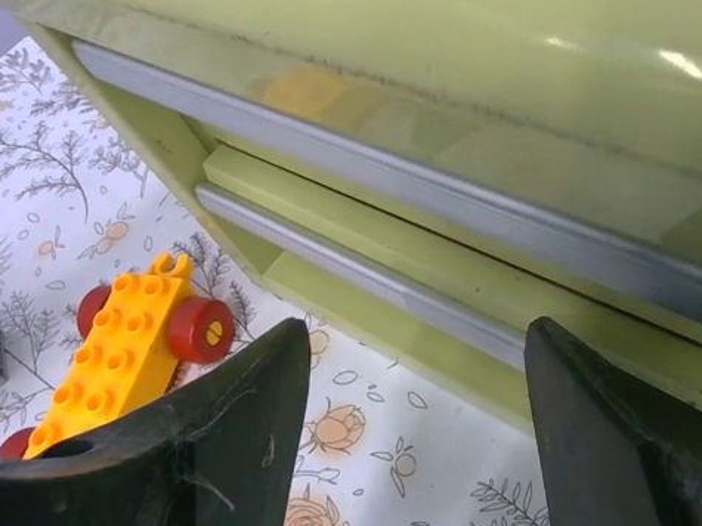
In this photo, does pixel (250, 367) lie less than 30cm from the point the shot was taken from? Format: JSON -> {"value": true}
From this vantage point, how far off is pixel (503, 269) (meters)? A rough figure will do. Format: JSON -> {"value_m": 0.16}
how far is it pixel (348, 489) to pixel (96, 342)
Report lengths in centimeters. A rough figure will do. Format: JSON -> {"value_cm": 12}
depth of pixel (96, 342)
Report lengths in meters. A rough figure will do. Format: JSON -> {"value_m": 0.26}
